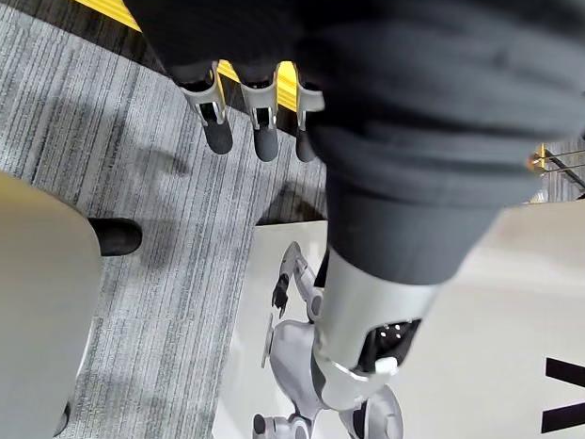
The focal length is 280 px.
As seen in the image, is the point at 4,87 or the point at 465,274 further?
the point at 4,87

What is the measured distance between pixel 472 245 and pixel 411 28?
0.05 m

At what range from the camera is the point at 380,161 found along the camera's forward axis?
0.200ft

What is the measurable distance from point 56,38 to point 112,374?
2.024 feet

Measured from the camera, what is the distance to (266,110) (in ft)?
0.51

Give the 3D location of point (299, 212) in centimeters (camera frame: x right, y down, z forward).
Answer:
(1.9, -1.9, 74.5)

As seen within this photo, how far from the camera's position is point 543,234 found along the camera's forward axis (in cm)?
20.6

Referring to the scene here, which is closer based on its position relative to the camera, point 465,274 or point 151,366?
point 465,274

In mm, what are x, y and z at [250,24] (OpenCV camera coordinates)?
(-9, -43, 64)

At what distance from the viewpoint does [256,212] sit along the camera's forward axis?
0.69 metres

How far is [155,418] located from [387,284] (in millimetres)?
652

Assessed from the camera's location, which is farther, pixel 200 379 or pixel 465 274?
pixel 200 379

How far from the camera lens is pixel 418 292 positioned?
0.09 m

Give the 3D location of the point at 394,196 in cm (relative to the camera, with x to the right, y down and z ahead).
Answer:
(2.3, -0.5, 6.4)

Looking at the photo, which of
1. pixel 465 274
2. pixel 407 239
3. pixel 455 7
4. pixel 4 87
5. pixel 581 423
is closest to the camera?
pixel 455 7

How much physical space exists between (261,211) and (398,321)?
0.61m

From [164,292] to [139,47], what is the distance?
50.2cm

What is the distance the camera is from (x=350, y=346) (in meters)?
0.11

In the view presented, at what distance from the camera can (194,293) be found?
596 mm

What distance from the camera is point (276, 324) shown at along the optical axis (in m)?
0.50

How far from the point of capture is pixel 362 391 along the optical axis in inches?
4.62

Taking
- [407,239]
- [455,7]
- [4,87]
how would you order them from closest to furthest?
[455,7]
[407,239]
[4,87]

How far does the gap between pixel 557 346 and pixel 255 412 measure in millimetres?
456
